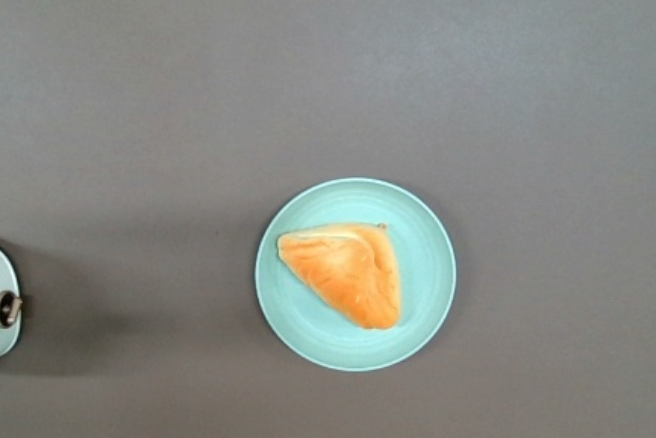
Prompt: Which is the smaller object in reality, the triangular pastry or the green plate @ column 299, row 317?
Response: the triangular pastry

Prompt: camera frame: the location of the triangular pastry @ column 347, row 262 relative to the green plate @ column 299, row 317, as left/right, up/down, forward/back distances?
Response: right: 47 millimetres / up: 56 millimetres / back: 51 millimetres

